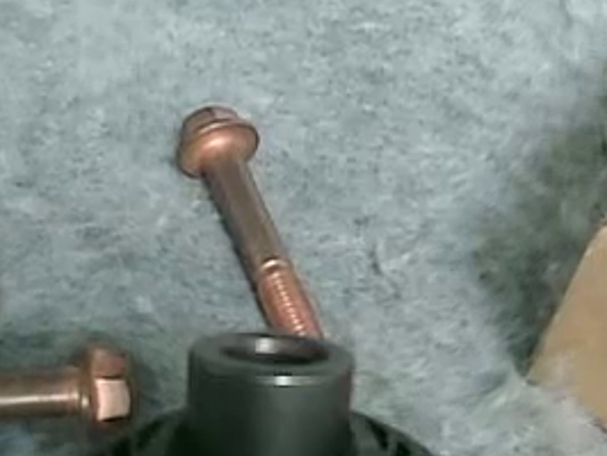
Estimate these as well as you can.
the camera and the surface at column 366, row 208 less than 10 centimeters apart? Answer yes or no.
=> No
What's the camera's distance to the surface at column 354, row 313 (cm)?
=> Approximately 22.7 centimeters.
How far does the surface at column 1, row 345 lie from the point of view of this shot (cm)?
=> About 21.3 centimeters from the camera.
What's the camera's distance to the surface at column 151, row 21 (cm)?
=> 28.5 centimeters from the camera.
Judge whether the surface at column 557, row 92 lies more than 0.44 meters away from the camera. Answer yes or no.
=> No
